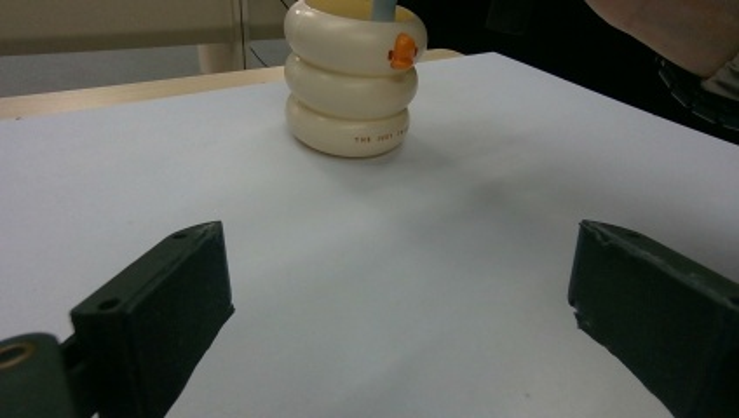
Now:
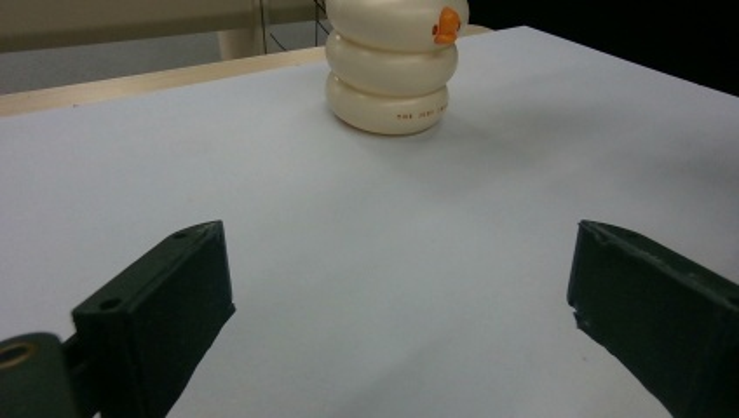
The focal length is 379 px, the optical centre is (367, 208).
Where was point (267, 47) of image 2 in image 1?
[247, 63]
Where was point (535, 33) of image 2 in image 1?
[503, 60]
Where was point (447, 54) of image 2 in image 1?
[407, 79]
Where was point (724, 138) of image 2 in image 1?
[674, 167]
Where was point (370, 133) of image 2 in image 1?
[330, 154]
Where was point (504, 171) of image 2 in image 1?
[462, 196]
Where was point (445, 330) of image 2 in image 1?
[387, 363]
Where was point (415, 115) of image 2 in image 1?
[374, 138]
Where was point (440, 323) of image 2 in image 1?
[383, 355]
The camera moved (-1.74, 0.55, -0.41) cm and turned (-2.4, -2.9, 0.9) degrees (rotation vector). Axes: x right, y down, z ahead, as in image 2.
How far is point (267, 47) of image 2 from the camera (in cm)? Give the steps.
In image 1: (247, 63)
Lens distortion: small
Without the rotation = (247, 63) rotated by (2.4, 2.9, -0.9) degrees = (264, 49)
Shift in x = 264 − 267 = -3 px, too small to triangulate
Depth ≈ 166.1 cm
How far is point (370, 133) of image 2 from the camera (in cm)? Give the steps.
In image 1: (330, 154)
Lens distortion: small
Without the rotation = (330, 154) rotated by (2.4, 2.9, -0.9) degrees = (348, 138)
Shift in x = 348 − 370 = -22 px
Pixels from centre = 348 − 367 = -19 px
Depth = (focal length × move right − pixels from centre × move ahead) / shift = (379 × (-1.74) − (-19) × (-0.41)) / (-22) = (-659.46 − 7.79) / (-22) = -667.25 / (-22) = 30.3 cm
